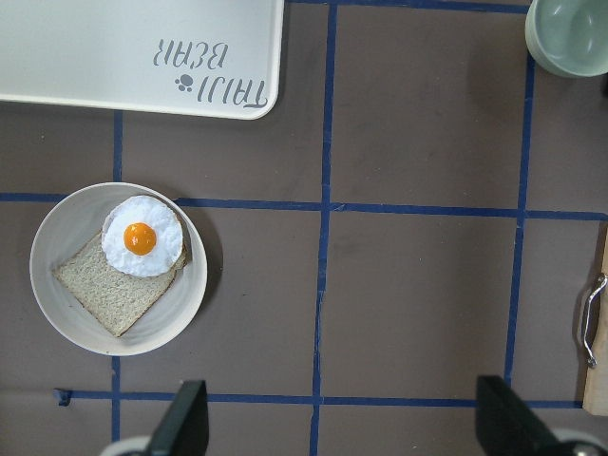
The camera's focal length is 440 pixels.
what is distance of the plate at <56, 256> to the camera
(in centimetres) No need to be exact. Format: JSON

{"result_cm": 51}

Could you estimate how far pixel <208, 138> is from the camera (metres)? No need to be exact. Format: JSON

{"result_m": 0.52}

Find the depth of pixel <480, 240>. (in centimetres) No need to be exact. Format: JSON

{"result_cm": 53}

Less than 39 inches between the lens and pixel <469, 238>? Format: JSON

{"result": true}

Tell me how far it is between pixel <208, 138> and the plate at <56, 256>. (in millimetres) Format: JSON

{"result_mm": 223}

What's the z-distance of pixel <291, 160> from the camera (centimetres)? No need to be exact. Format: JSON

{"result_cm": 52}

